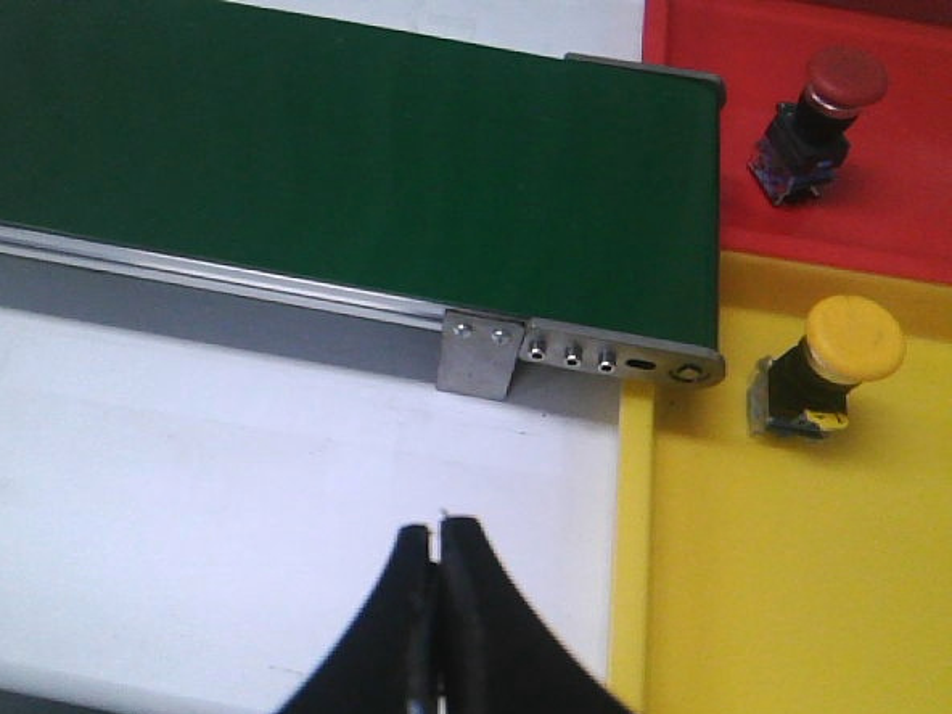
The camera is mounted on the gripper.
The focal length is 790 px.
**Question:** If the gripper needs to retreat from the red button located at (846, 76), does it go left or right from the camera's viewpoint?
**Answer:** Left

**Question:** Should the camera swing right or left to bring the yellow tray located at (782, 595) toward the centre of the view?
**Answer:** Right

